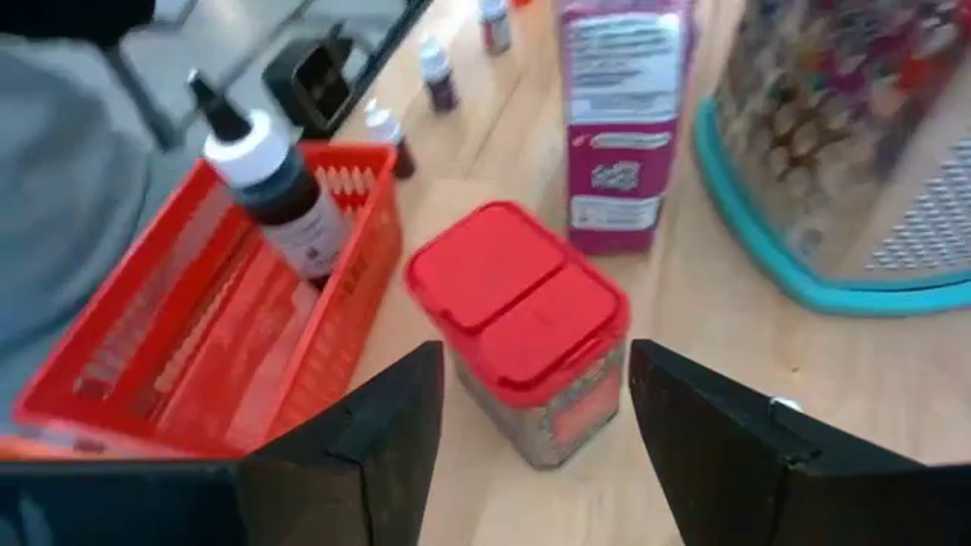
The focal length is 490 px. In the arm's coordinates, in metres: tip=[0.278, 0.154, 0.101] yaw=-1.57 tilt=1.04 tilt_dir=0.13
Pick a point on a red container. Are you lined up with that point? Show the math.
Red container: pixel (531, 313)
Where the gripper would land if lowered straight down: (548, 405)
Gap right in the image ≈ -0.002 m
Gap up in the image ≈ 0.025 m
Image right, in the arm's axes = (cos(yaw), sin(yaw)) = (cos(-1.57), sin(-1.57)) = (0.001, -1.000)
Image up, in the arm's axes = (-sin(yaw), cos(yaw)) = (1.000, 0.001)
Move = gap right × image right + gap up × image up = -0.002 × (0.001, -1.000) + 0.025 × (1.000, 0.001) = (0.025, 0.002) m
Goal = tip + move = (0.278, 0.154) + (0.025, 0.002) = (0.303, 0.156) m
Length of the move = √(0.025² + 0.002²) = 0.025 m
Lined up (within 0.02 m)? 0.025 ≥ 0.02, so no
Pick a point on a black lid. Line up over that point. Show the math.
Black lid: pixel (231, 126)
Where the gripper would land if lowered straight down: (548, 405)
Gap right in the image ≈ -0.105 m
Gap up in the image ≈ 0.101 m
Image right, in the arm's axes = (cos(yaw), sin(yaw)) = (cos(-1.57), sin(-1.57)) = (0.001, -1.000)
Image up, in the arm's axes = (-sin(yaw), cos(yaw)) = (1.000, 0.001)
Move = gap right × image right + gap up × image up = -0.105 × (0.001, -1.000) + 0.101 × (1.000, 0.001) = (0.101, 0.105) m
Goal = tip + move = (0.278, 0.154) + (0.101, 0.105) = (0.379, 0.259) m
Length of the move = √(0.101² + 0.105²) = 0.146 m
Lined up before moving (within 0.02 m)? 0.146 ≥ 0.02, so no
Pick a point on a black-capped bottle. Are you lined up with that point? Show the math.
Black-capped bottle: pixel (251, 153)
Where the gripper would land if lowered straight down: (548, 405)
Gap right in the image ≈ -0.102 m
Gap up in the image ≈ 0.097 m
Image right, in the arm's axes = (cos(yaw), sin(yaw)) = (cos(-1.57), sin(-1.57)) = (0.001, -1.000)
Image up, in the arm's axes = (-sin(yaw), cos(yaw)) = (1.000, 0.001)
Move = gap right × image right + gap up × image up = -0.102 × (0.001, -1.000) + 0.097 × (1.000, 0.001) = (0.097, 0.102) m
Goal = tip + move = (0.278, 0.154) + (0.097, 0.102) = (0.375, 0.256) m
Length of the move = √(0.097² + 0.102²) = 0.141 m
Lined up (within 0.02 m)? 0.141 ≥ 0.02, so no
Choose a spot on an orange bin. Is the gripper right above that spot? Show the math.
Orange bin: pixel (207, 354)
Where the gripper would land if lowered straight down: (548, 405)
Gap right in the image ≈ -0.179 m
Gap up in the image ≈ 0.069 m
Image right, in the arm's axes = (cos(yaw), sin(yaw)) = (cos(-1.57), sin(-1.57)) = (0.001, -1.000)
Image up, in the arm's axes = (-sin(yaw), cos(yaw)) = (1.000, 0.001)
Move = gap right × image right + gap up × image up = -0.179 × (0.001, -1.000) + 0.069 × (1.000, 0.001) = (0.069, 0.179) m
Goal = tip + move = (0.278, 0.154) + (0.069, 0.179) = (0.347, 0.333) m
Length of the move = √(0.069² + 0.179²) = 0.192 m
Lined up (within 0.02 m)? 0.192 ≥ 0.02, so no
